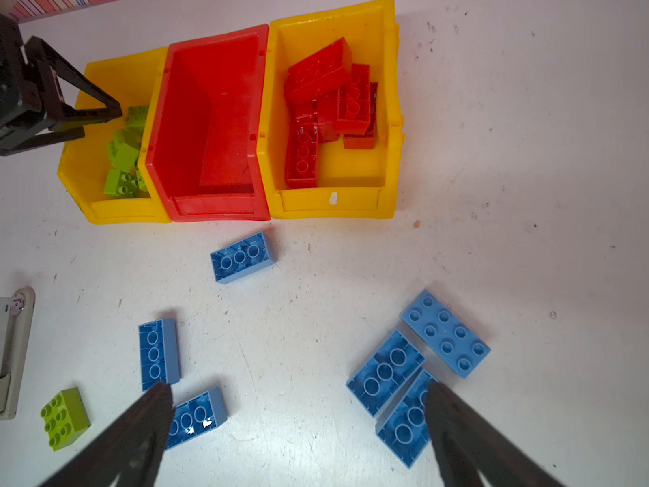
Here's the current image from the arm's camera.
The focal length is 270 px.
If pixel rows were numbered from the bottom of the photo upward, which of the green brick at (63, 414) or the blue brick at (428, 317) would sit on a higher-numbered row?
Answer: The blue brick.
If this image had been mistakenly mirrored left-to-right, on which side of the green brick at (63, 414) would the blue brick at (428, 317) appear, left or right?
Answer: Left.
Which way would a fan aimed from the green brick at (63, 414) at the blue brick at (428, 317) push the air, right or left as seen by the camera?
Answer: Right.
